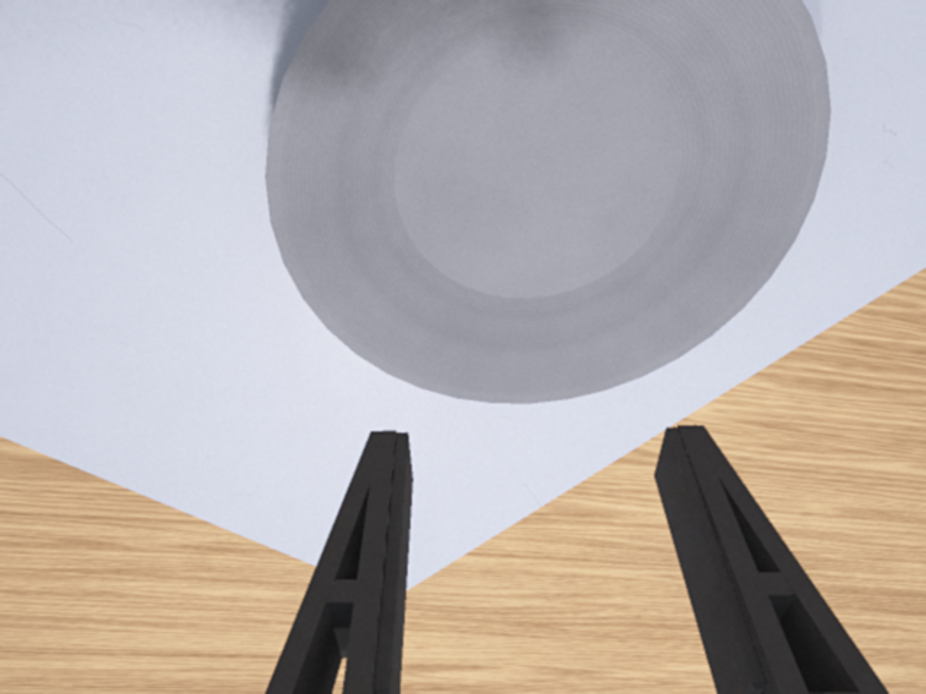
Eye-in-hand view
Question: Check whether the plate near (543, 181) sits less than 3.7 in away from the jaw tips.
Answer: no

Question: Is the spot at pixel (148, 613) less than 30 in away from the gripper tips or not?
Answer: yes

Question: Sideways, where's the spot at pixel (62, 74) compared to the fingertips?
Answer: 4.6 in left

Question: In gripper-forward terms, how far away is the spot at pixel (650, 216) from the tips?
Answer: 4.8 in

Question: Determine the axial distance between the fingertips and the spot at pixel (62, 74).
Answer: 4.6 in

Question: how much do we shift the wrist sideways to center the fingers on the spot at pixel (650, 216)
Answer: 2.0 in right

